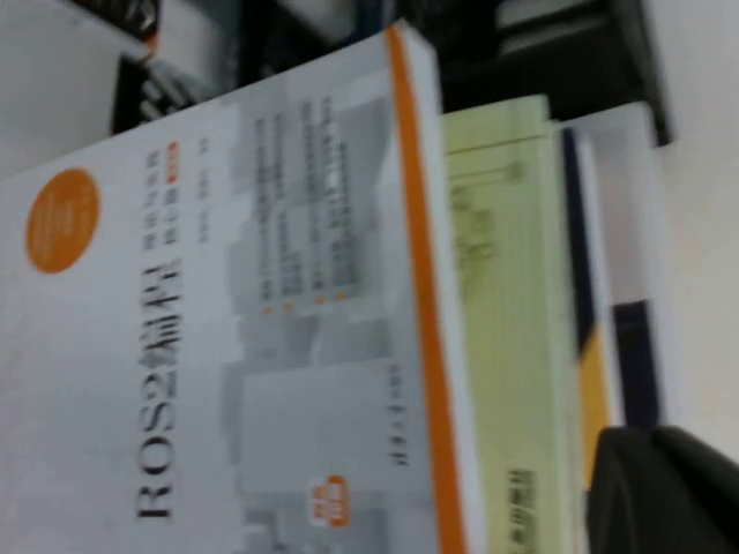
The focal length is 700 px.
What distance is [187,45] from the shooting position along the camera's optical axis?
1.118 ft

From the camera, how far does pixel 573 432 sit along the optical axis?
20.8 centimetres

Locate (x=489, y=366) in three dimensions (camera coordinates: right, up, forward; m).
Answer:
(0.037, -0.023, 0.216)

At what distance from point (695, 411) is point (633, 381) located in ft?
0.16

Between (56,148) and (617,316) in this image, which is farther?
(56,148)

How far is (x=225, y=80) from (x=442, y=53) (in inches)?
4.42

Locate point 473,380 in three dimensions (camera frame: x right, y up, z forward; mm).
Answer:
(33, -27, 217)

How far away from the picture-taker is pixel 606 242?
0.27 metres

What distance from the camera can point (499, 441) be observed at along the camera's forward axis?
8.17 inches

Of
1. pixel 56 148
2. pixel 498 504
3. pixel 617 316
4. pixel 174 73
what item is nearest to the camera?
pixel 498 504

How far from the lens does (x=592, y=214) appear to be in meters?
0.24

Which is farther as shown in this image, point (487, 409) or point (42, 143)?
point (42, 143)

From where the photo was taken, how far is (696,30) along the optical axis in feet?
1.07

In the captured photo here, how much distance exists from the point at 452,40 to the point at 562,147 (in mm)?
113

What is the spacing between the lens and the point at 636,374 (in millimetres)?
250

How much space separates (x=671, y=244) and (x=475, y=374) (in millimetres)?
136

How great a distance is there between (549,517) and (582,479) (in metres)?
0.02

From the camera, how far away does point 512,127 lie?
0.24 meters

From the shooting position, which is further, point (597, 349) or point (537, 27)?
point (537, 27)

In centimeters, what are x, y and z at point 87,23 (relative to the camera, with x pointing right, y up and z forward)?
(-12.0, 11.5, 30.3)

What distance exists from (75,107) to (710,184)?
1.393 feet

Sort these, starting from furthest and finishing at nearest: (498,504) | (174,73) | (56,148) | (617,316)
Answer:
(56,148) → (174,73) → (617,316) → (498,504)

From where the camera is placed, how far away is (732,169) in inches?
11.79
